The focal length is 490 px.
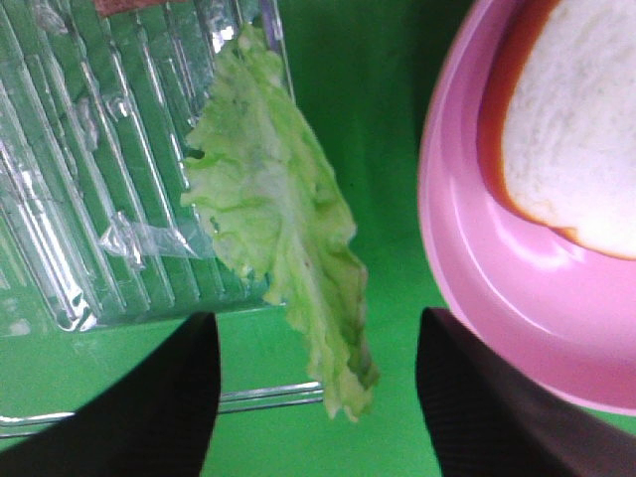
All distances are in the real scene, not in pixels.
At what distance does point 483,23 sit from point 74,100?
13.9 cm

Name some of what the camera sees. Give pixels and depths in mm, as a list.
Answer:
- lettuce (273, 220): 184 mm

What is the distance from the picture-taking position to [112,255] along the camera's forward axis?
7.99 inches

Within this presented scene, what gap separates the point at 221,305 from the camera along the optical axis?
0.699 feet

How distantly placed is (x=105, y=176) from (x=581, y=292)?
192mm

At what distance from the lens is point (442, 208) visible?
0.171 metres

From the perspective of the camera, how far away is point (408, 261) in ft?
0.664

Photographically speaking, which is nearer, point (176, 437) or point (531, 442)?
point (531, 442)

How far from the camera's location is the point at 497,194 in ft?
0.561

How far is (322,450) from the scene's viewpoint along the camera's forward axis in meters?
0.250

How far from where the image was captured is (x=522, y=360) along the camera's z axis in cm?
18.9

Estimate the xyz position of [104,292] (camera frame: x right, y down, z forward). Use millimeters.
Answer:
(-90, 32, 211)

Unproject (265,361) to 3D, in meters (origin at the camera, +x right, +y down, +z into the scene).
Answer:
(-0.023, 0.067, 0.226)

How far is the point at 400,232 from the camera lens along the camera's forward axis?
0.197m

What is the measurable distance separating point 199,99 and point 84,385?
0.151 meters

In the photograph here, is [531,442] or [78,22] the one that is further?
[78,22]

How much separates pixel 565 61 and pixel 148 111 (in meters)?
0.138

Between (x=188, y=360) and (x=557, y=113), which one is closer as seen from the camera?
(x=188, y=360)
